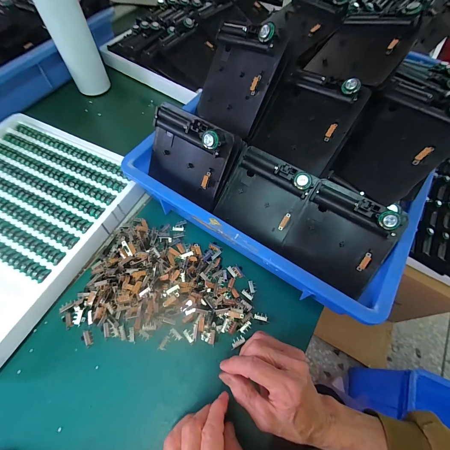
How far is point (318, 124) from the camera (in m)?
0.316
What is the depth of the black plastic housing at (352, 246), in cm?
30.2
